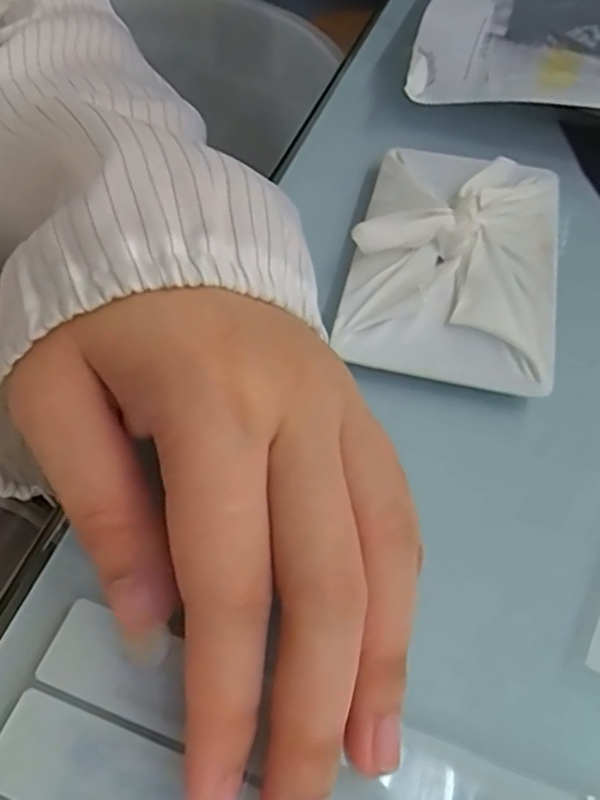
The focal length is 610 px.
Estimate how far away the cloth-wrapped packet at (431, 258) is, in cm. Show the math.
Endpoints: (443, 155), (445, 383)
Actual span ≈ 8.1 cm
Apparent span = sqrt((445 - 443)^2 + (383 - 155)^2) = 228 px
Depth = focal length * actual span / apparent span = 610 * 8.1 / 228 = 21.7 cm
